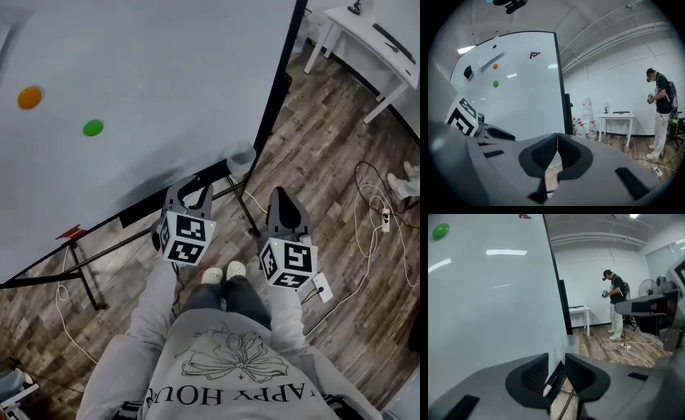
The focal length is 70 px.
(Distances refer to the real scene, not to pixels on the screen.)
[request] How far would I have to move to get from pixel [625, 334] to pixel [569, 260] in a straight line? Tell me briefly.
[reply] Straight line: 2.76 metres.
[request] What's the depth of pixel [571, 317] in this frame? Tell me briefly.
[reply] Close to 2.49 metres.
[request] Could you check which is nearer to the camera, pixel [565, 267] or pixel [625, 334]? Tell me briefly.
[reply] The nearer one is pixel [625, 334].
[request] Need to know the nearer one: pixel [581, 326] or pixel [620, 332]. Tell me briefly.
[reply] It's pixel [620, 332].
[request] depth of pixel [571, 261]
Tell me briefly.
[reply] It's roughly 2.01 metres from the lens.
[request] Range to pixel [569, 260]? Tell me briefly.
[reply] 2.01 metres.
